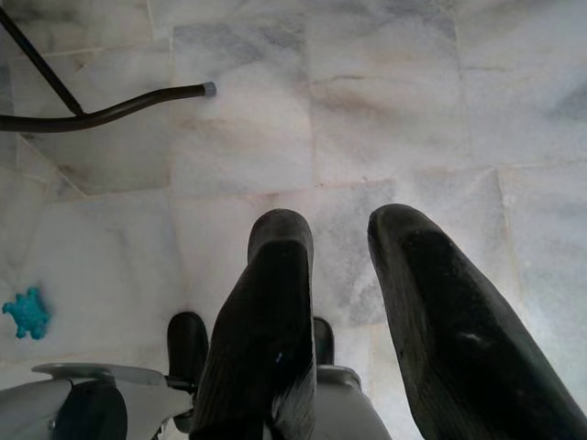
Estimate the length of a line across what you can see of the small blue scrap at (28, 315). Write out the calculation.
Physical size ≈ 9.0 cm
Opposite edges: (18, 294), (39, 339)
Size in pixels = √((39 - 18)² + (339 - 294)²) = 50 px
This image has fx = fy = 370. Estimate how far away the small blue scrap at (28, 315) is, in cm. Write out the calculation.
Distance = focal length · physical size / size in pixels = 370 · 9.0 / 50 = 66.6 cm
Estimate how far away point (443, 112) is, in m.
0.669
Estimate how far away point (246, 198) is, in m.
0.669
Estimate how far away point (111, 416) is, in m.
0.333
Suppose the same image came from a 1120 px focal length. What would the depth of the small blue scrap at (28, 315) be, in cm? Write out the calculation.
Distance = focal length · physical size / size in pixels = 1120 · 9.0 / 50 = 201.6 cm
